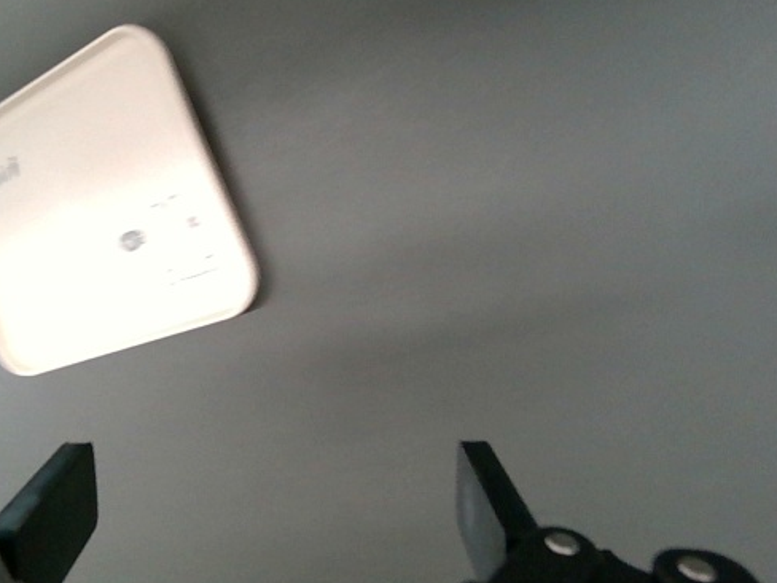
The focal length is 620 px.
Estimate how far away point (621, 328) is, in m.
0.352
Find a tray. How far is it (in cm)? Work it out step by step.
Pixel: (88, 201)
Edge pixels: (28, 84), (140, 345)
Apparent size = sqrt((140 - 28)^2 + (345 - 84)^2) = 284 px
Actual size: about 22.6 cm
Depth = focal length * actual size / apparent size = 620 * 22.6 / 284 = 49.3 cm
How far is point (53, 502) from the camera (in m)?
0.127
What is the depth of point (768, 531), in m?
0.348
